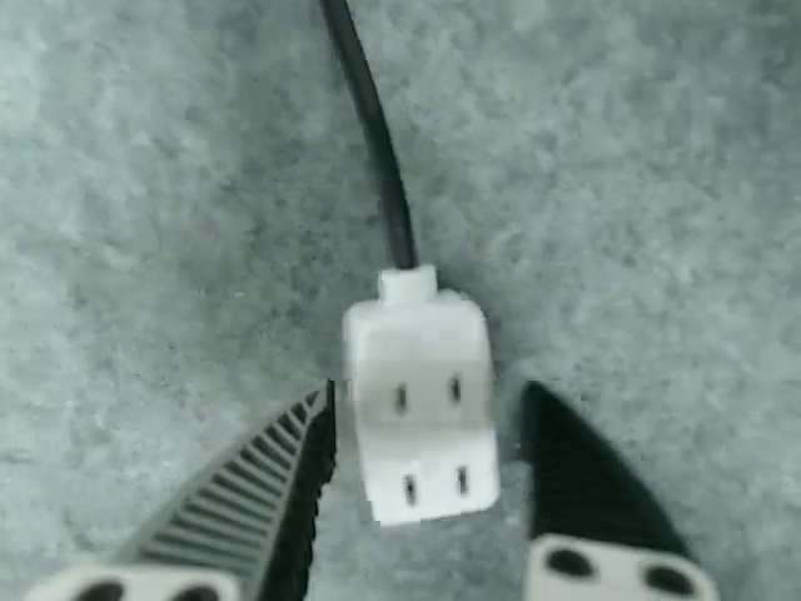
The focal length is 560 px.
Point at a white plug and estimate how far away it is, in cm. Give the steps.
Location: (418, 368)
Opposite edges: (405, 271), (440, 516)
Span in the image = √((440 - 405)² + (516 - 271)²) = 247 px
True span ≈ 5.6 cm
Depth = focal length · true span / span in the image = 560 · 5.6 / 247 = 12.7 cm
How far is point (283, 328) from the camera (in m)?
0.139
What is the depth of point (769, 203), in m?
0.114
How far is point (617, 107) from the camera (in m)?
0.115
